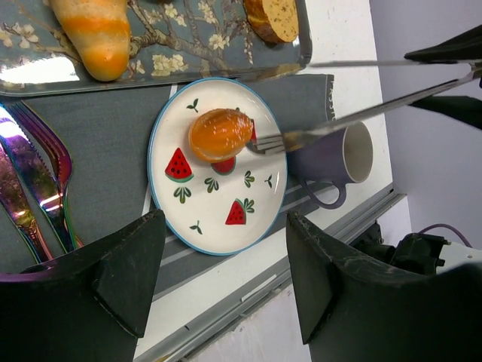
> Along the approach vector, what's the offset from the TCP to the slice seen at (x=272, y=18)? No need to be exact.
Around 333 mm.
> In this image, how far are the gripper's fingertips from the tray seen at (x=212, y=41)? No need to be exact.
Around 277 mm.
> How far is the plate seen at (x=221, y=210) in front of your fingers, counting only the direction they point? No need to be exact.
Around 119 mm.
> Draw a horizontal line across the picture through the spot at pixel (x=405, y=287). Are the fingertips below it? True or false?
False.
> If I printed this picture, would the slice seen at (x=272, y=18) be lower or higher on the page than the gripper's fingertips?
Higher.
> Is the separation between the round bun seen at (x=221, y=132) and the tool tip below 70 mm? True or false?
False.
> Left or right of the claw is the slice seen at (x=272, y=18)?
Right.
